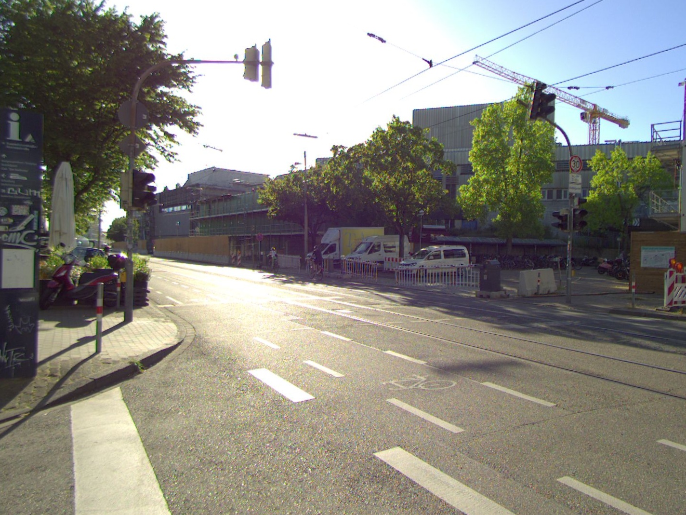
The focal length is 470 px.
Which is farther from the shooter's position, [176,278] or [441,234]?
[441,234]

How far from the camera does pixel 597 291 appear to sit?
19046 millimetres

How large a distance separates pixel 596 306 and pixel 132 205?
1371 centimetres

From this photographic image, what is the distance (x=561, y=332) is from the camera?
9.61 metres

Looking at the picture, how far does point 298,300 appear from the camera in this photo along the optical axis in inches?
554

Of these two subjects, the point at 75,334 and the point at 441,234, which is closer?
the point at 75,334

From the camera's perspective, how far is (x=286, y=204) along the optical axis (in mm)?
40492

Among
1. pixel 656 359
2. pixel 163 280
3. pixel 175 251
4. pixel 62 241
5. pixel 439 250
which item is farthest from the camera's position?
pixel 175 251

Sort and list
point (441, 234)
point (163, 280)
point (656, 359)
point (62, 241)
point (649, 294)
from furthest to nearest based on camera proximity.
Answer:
point (441, 234) > point (163, 280) > point (649, 294) > point (62, 241) > point (656, 359)

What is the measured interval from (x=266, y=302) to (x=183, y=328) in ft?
13.6

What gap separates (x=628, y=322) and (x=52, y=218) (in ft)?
51.2

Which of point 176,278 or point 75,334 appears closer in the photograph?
point 75,334

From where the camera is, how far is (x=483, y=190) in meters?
42.2

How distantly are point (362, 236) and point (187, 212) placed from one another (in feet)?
169

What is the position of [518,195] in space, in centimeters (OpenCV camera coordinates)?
(1526, -524, 4153)

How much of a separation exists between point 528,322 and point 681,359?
12.1 ft

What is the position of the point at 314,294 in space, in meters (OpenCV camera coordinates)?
(-0.97, 1.20, 16.19)

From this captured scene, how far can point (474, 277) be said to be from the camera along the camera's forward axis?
65.5ft

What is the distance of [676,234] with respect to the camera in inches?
769

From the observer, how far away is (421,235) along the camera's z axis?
56608 mm

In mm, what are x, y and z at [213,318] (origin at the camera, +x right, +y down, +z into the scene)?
(-2927, 1315, 10613)

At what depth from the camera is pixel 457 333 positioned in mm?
8962

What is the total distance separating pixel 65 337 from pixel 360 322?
5.36 metres
